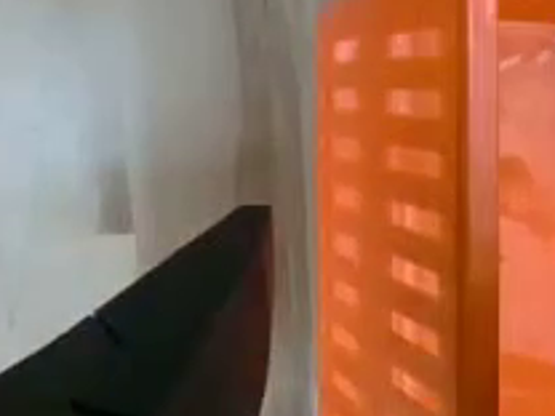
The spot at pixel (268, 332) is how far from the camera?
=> The range from the camera to the spot at pixel (268, 332) is 10.1 cm.
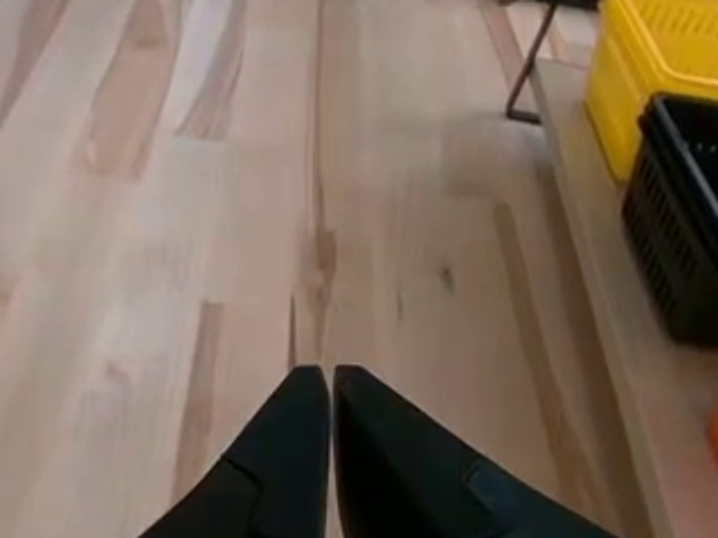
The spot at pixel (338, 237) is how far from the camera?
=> The range from the camera to the spot at pixel (338, 237) is 40.3 cm.
